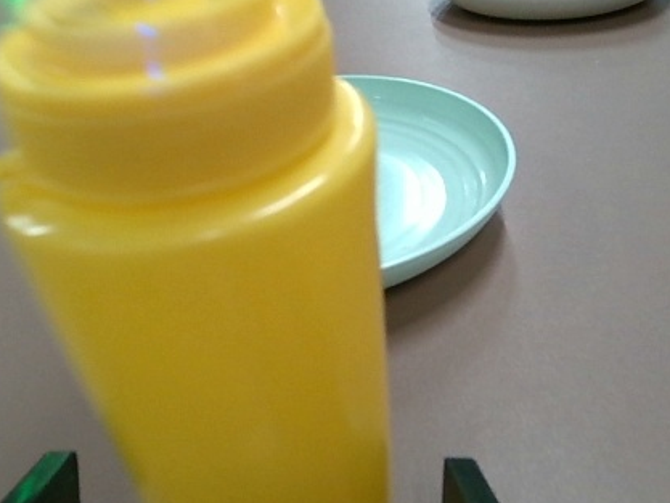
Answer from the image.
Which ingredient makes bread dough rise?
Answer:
Yeast
Taking the bottle at pixel (x=208, y=290) as the closer one, how much farther is the mint-green plate at pixel (x=441, y=177)? Measure in cm.
Answer:
about 24.3 cm
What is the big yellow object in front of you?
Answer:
It is a yellow plastic bottle.
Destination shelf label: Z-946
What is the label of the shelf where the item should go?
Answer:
The item should go to the shelf labelled Z-946.
Estimate depth: the spot at pixel (x=143, y=460). Measure in cm.
Answer:
about 8.4 cm
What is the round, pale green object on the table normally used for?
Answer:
It is normally used for serving food.
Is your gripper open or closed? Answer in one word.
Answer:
Open
